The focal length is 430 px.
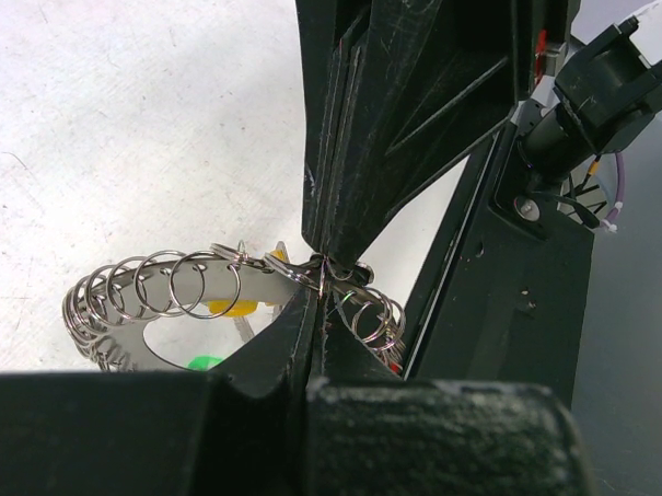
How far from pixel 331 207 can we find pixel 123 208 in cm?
22.8

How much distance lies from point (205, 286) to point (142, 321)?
0.027 meters

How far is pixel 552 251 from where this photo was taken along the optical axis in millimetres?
425

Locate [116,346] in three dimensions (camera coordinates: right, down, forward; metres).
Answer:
(-0.086, 0.039, 0.171)

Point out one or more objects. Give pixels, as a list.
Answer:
- keyring (107,309)

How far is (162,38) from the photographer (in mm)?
385

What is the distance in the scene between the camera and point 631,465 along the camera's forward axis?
0.345 metres

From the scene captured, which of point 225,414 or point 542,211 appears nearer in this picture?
point 225,414

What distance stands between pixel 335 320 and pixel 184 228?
0.758 ft

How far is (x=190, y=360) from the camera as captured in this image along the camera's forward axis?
0.274 m

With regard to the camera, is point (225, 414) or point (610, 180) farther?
point (610, 180)

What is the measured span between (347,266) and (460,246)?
11.00 inches

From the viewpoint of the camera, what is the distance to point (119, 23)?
377 millimetres

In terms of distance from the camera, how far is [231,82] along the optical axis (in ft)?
1.275

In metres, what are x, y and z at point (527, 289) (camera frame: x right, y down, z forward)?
(0.181, 0.038, 0.393)

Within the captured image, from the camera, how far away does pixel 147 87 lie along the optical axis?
0.357 m

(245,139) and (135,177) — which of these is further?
(245,139)

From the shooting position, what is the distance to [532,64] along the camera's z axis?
13.3 cm
